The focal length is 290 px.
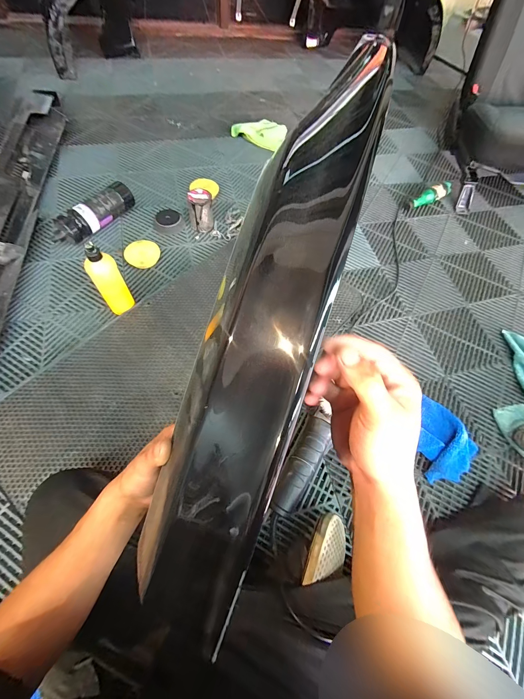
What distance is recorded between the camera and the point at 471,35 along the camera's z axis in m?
1.495

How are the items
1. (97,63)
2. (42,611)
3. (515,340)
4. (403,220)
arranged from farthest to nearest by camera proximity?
(97,63)
(403,220)
(515,340)
(42,611)

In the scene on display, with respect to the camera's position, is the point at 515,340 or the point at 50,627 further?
the point at 515,340

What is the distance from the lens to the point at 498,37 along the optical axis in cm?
101.7

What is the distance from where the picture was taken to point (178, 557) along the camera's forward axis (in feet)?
0.723

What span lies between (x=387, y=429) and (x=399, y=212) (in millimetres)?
1081

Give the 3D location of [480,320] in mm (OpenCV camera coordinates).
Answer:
(646, -87, 845)

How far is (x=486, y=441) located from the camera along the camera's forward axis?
0.684m

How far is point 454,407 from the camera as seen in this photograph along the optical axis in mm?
718

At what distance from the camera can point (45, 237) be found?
868 mm

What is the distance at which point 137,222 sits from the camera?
3.045ft

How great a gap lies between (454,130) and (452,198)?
35.4 cm

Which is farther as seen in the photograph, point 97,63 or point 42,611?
point 97,63

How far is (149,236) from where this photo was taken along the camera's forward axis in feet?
2.987

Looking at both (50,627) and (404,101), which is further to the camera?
(404,101)

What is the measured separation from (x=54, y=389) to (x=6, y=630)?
0.464 m

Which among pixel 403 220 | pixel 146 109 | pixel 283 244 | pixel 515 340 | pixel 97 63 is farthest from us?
pixel 97 63

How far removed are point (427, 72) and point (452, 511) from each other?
2220mm

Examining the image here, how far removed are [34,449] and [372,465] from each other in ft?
2.217

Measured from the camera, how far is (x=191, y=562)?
0.214 m

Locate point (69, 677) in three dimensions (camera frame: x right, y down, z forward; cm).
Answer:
(-24.3, 41.6, 36.2)

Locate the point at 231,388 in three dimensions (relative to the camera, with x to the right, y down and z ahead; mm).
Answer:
(-23, 30, 217)

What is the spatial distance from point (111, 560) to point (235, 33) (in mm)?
2367
